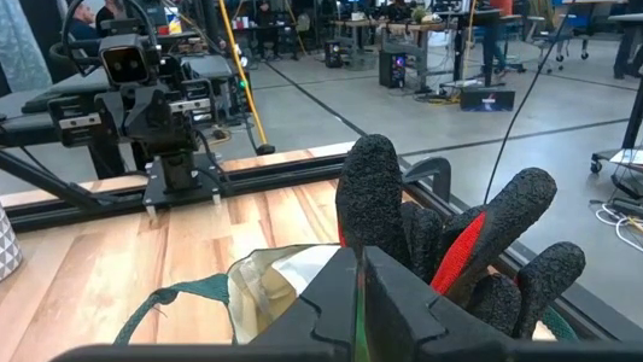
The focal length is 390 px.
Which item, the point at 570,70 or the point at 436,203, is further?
the point at 570,70

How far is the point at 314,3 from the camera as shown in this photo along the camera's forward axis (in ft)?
20.678

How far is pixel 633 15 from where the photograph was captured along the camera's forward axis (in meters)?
2.248

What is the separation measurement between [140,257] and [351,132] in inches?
129.46

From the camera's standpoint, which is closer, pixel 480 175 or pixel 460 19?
pixel 480 175

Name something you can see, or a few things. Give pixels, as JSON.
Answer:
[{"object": "gloves", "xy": [446, 238]}]

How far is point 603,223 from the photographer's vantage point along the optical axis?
2057 millimetres

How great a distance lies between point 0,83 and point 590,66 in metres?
7.503

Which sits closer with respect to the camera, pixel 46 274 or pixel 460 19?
pixel 46 274

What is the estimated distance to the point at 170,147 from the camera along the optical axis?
631 millimetres

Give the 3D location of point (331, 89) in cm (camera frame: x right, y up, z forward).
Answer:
(13.1, 123.5, 536.9)

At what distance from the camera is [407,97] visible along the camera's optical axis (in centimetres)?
484.7

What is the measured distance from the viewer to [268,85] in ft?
19.182

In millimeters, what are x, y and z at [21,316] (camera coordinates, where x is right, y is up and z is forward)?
(-339, -153, 431)

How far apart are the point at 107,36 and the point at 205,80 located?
12.4 cm

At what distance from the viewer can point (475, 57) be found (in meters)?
4.824

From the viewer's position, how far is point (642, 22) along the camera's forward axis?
86.96 inches

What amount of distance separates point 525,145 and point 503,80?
7.293 feet
